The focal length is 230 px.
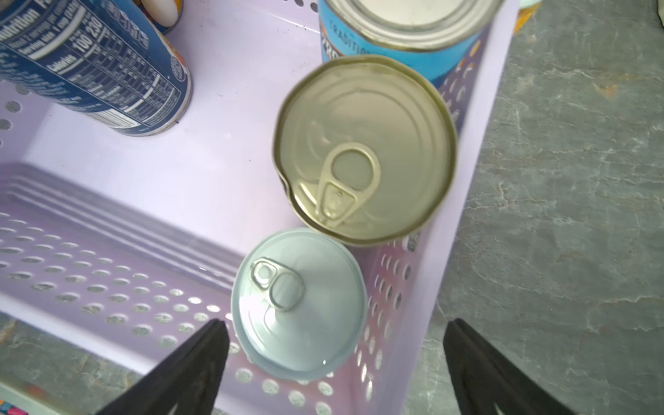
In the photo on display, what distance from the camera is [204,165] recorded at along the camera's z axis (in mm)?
199

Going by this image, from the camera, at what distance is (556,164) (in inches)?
8.12

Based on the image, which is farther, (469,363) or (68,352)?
(68,352)

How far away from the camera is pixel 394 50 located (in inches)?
3.78

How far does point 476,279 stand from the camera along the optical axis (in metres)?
0.19

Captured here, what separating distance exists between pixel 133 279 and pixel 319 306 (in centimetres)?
13.4

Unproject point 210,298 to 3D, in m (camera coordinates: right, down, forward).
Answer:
(-0.092, 0.067, 0.175)

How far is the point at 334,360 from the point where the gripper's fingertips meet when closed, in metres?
0.03

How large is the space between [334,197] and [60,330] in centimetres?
13.7

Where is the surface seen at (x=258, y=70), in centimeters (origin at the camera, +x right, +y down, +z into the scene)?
(-6.7, -11.0, 20.9)

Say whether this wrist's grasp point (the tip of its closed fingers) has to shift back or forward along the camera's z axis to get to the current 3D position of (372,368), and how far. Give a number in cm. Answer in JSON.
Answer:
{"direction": "forward", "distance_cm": 2.6}

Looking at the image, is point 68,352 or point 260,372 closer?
point 260,372

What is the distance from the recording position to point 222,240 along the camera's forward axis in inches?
7.55

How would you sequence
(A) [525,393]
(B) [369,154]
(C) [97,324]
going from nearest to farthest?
(A) [525,393]
(B) [369,154]
(C) [97,324]

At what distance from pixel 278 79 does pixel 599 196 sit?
0.30 meters

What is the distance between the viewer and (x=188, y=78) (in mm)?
202

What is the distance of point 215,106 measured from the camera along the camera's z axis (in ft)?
0.67

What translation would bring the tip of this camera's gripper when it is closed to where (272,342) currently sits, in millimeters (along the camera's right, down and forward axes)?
(-33, 20, 30)

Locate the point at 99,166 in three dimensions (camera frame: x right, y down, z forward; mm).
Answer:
(-199, -28, 197)

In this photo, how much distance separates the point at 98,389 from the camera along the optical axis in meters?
0.18

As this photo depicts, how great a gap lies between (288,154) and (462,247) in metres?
0.17

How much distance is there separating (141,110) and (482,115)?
229 mm

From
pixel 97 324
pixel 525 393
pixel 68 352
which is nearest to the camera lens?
pixel 525 393

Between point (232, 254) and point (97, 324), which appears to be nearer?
point (97, 324)

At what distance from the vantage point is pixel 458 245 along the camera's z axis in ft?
0.64

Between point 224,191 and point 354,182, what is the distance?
0.476 ft

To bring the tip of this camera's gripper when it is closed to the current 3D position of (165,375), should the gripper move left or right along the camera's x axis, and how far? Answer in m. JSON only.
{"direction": "left", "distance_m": 0.047}
